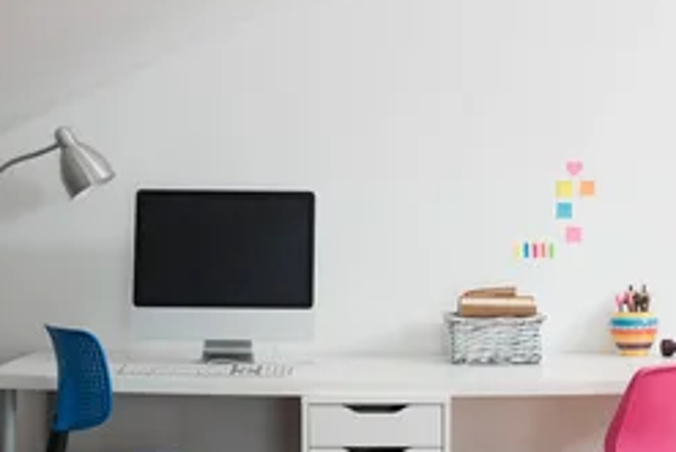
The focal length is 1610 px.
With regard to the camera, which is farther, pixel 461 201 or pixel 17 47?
pixel 461 201

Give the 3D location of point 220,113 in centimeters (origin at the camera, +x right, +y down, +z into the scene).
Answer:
(-33, -32, 458)

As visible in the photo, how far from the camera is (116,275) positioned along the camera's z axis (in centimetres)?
460

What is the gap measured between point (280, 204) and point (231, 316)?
0.33 meters

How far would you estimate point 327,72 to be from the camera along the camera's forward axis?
4577mm

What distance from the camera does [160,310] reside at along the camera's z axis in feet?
14.2

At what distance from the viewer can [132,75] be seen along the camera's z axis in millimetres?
4563

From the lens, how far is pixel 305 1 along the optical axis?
15.0 ft

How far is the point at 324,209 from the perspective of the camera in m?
4.58

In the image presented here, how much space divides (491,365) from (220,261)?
0.77m

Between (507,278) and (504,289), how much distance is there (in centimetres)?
11

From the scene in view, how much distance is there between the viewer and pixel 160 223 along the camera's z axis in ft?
14.3

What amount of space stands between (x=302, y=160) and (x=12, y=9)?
1.42m

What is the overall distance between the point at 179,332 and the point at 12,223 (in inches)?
25.4

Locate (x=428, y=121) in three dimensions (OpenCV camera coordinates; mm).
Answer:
(257, -295, 4583)

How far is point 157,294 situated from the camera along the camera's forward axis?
432 centimetres

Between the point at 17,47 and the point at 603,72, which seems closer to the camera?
the point at 17,47

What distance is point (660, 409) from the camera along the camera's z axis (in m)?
3.66

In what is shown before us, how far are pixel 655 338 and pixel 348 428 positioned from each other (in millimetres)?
1072

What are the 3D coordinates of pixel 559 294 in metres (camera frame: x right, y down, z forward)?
(0.63, 0.19, 4.57)
